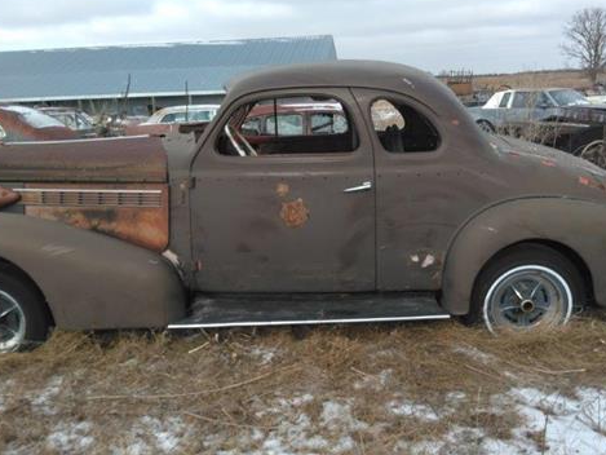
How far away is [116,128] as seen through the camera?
1867 centimetres

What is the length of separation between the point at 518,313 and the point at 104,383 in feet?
8.94

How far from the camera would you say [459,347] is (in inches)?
153

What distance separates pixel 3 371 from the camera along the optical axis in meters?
3.83

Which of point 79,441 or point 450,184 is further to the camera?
point 450,184

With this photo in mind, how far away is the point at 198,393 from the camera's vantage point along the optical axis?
345cm

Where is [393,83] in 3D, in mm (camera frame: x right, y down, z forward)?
(601, -954, 4036)

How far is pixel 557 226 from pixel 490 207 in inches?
17.1

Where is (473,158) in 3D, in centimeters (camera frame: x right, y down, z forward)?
(112, -45, 397)

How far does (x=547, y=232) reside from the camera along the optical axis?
3.84m

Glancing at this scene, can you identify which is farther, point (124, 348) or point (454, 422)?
point (124, 348)

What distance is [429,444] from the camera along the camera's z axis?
2.92m

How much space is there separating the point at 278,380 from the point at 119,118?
71.7ft

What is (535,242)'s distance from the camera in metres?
3.98

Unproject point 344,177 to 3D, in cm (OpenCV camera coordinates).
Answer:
(27, -32, 391)

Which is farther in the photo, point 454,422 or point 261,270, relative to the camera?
point 261,270

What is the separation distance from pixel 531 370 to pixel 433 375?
59 centimetres

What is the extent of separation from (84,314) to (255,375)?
1.20 meters

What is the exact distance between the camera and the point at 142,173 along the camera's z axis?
4041 millimetres

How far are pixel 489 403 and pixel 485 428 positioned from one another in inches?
9.9

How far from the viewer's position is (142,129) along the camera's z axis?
1436 centimetres
